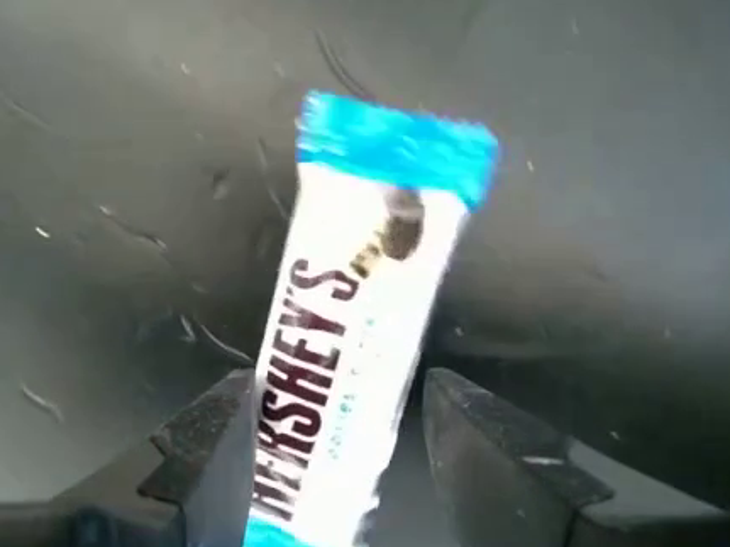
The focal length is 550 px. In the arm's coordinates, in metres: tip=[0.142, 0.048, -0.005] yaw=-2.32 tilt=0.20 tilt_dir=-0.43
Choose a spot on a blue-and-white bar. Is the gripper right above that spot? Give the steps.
Blue-and-white bar: pixel (354, 339)
Going straight down, the gripper lands at: (347, 394)
Gap right in the image: about 0.000 m
Gap up in the image: about 0.013 m
Image right, in the arm's axes = (cos(yaw), sin(yaw)) = (cos(-2.32), sin(-2.32)) = (-0.681, -0.732)
Image up, in the arm's axes = (-sin(yaw), cos(yaw)) = (0.732, -0.681)
Move = gap right * image right + gap up * image up = 0.000 * (-0.681, -0.732) + 0.013 * (0.732, -0.681) = (0.010, -0.009) m
New position = tip + move = (0.142, 0.048) + (0.010, -0.009) = (0.152, 0.039) m
Length of the move = sqrt(0.010^2 + (-0.009)^2) = 0.013 m
Lined up (within 0.02 m)? 0.013 < 0.02, so yes
